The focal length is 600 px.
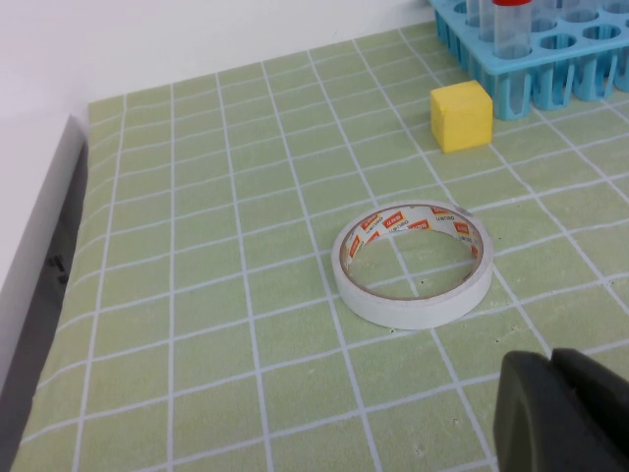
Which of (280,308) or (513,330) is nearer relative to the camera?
(513,330)

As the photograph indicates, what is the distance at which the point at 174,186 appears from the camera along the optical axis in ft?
1.545

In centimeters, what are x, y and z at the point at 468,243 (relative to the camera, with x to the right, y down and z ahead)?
(9.0, 0.1, 35.6)

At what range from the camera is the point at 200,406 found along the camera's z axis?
0.305 m

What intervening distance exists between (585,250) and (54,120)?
0.508m

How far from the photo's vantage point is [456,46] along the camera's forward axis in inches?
21.14

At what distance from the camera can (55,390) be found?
1.088 ft

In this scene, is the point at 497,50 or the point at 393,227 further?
the point at 497,50

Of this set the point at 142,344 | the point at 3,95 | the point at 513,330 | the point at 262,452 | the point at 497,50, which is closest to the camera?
the point at 262,452

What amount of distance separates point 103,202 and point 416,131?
0.252 m

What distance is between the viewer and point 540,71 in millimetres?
434

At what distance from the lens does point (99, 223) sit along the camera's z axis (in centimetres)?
45.1

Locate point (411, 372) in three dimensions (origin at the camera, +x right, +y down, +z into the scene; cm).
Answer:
(4.7, 6.5, 29.8)

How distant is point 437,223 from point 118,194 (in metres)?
0.258

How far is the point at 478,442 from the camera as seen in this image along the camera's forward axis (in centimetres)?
26.4

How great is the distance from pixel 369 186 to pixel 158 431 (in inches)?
8.54

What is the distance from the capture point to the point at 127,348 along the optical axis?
0.346m

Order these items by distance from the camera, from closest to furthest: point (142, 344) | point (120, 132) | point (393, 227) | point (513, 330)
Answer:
point (513, 330) → point (142, 344) → point (393, 227) → point (120, 132)

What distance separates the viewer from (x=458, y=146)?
43.5 cm

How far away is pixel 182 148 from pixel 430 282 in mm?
271

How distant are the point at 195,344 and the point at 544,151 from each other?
0.269m

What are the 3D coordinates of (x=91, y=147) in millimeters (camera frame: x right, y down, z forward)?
(-205, -87, 549)

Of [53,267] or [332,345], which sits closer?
[332,345]
